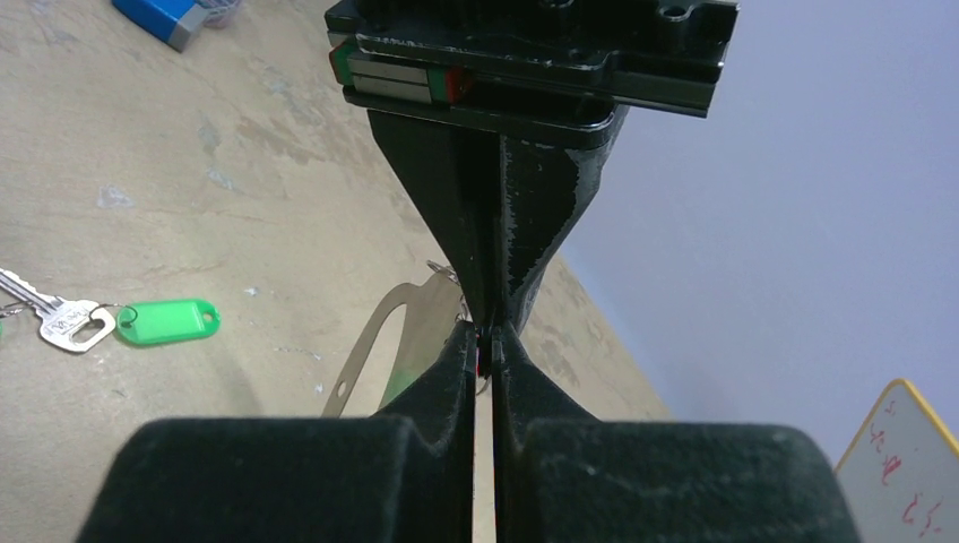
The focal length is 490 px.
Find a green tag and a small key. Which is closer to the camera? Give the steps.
Green tag: at (154, 322), depth ~ 23.8 cm
Small key: at (65, 316), depth ~ 21.3 cm
Depths: 21.3 < 23.8
Closer: small key
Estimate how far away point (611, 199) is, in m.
0.693
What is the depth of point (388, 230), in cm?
42.9
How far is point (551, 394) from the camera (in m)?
0.090
